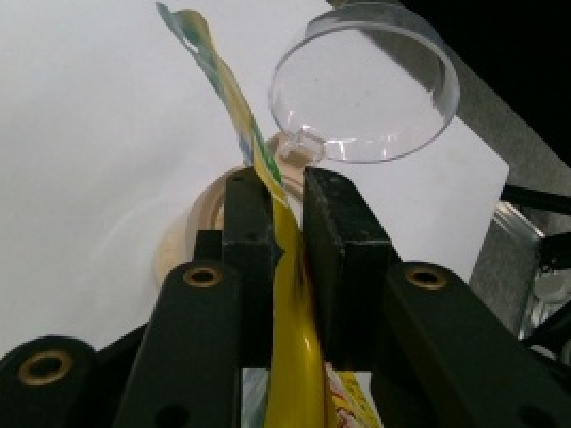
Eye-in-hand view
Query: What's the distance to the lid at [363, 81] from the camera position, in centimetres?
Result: 20.2 cm
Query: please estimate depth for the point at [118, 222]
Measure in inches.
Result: 11.2 in
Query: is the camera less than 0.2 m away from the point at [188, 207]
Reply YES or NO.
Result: NO
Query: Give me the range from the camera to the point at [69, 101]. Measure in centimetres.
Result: 28.8 cm
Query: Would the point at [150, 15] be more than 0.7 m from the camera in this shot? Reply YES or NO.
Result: NO
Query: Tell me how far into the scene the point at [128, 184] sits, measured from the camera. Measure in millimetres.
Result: 293 mm
